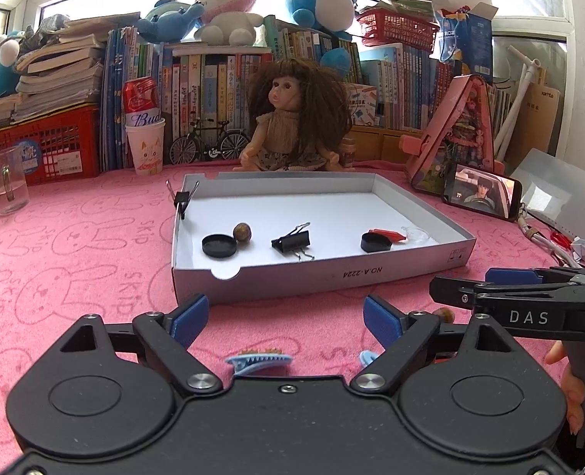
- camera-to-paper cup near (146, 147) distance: 17.7 inches
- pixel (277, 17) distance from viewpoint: 20.5 inches
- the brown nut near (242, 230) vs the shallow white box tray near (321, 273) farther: The brown nut
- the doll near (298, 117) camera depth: 19.1 inches
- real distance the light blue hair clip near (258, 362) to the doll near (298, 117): 17.3 inches
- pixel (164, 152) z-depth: 21.3 inches
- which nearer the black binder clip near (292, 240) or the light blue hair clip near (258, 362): The light blue hair clip
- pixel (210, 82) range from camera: 20.6 inches
